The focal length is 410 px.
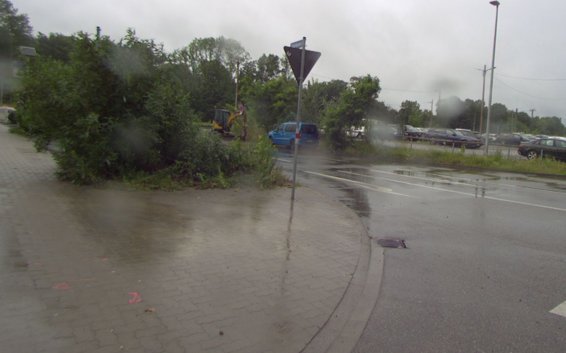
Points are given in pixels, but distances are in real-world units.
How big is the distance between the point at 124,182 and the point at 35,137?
2393 mm

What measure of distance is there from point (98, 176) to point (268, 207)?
11.0 ft

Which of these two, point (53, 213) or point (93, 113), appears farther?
point (93, 113)

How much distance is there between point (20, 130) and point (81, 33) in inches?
91.2

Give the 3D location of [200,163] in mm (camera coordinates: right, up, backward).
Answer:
(-1938, 301, -10102)

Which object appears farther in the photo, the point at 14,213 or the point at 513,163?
the point at 513,163

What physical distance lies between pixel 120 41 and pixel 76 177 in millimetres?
2882

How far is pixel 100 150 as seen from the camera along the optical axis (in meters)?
8.44

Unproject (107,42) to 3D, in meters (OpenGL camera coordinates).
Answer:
(-3.84, 2.86, -9.40)

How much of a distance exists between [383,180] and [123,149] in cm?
745

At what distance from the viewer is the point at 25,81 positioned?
8.86 meters

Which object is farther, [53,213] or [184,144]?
[184,144]

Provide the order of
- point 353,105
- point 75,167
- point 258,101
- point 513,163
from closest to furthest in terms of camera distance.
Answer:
point 75,167 → point 513,163 → point 353,105 → point 258,101

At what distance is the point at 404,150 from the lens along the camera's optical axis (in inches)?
922

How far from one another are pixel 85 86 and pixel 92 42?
1.01 meters

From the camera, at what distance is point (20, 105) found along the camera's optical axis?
851 centimetres

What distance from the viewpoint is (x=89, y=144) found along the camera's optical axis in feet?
28.0

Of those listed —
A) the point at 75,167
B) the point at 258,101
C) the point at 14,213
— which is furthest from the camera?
the point at 258,101

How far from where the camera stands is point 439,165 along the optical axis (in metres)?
21.6

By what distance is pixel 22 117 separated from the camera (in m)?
8.73

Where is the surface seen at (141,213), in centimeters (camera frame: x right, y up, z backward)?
(-210, -52, -655)

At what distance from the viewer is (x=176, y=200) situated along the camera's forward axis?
7.67 metres

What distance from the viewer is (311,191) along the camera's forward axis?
960cm
